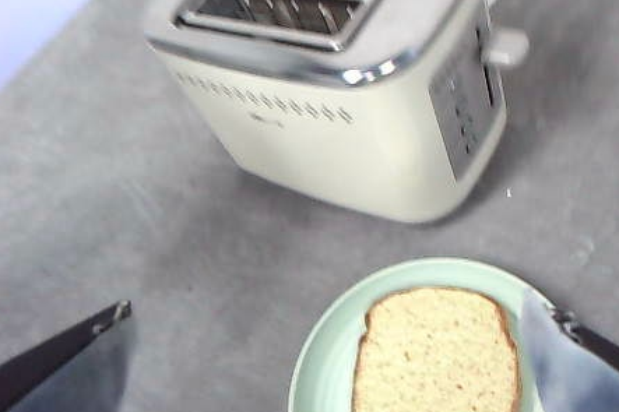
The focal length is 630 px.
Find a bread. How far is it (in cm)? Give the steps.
Location: (436, 376)
Edges: (353, 391), (519, 399)
Span in the image = √((519 - 353)² + (399 - 391)²) = 166 px
Actual span ≈ 10.9 cm
Depth = focal length × actual span / span in the image = 630 × 10.9 / 166 = 41.4 cm
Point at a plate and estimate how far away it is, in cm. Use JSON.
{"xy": [320, 387], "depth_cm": 45.5}
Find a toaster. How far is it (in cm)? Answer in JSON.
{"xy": [358, 97], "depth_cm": 39.7}
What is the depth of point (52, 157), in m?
0.750
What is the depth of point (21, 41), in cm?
157.2
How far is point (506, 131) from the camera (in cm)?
55.1
